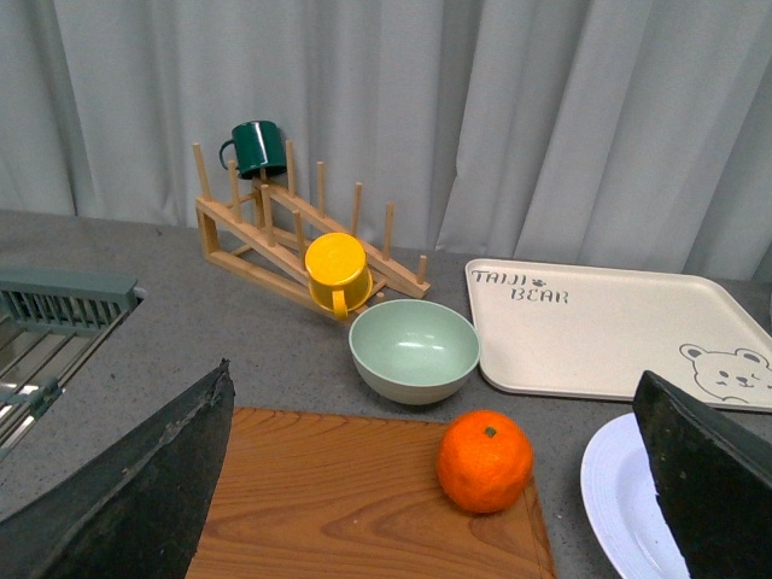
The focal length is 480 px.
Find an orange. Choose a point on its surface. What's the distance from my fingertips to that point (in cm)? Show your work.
Where the fingertips would meet: at (427, 398), depth ≈ 10.2 cm
Orange: at (483, 461), depth ≈ 35.9 cm
Forward = object depth - fingertip depth = 35.9 - 10.2 = 25.7 cm
Right of the fingertips ≈ 6.4 cm
Down from the fingertips ≈ 10.2 cm
Straight-line distance = √(forward² + right² + down²) = √(25.7² + 6.4² + 10.2²) = 28.4 cm
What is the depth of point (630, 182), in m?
0.69
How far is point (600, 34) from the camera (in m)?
0.58
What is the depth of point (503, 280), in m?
0.72
